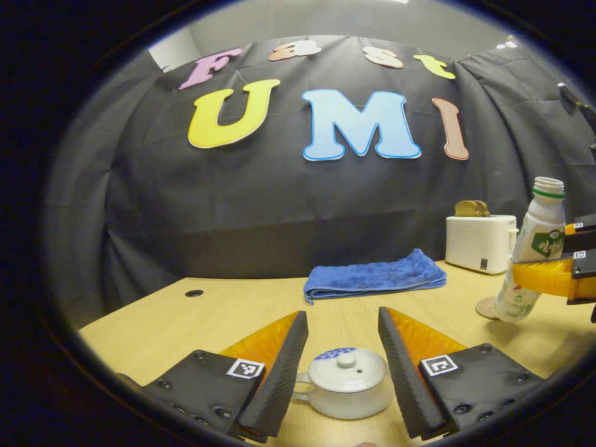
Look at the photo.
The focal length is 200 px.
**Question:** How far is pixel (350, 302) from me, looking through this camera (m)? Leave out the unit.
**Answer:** 0.391

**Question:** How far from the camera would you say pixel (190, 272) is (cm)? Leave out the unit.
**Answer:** 66.8

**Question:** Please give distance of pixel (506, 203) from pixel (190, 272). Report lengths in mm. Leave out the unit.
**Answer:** 1327

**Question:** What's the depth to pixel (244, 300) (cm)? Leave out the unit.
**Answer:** 46.1

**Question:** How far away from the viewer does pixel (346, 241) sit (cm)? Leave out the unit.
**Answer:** 57.5

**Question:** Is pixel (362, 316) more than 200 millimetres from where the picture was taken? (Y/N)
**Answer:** Y

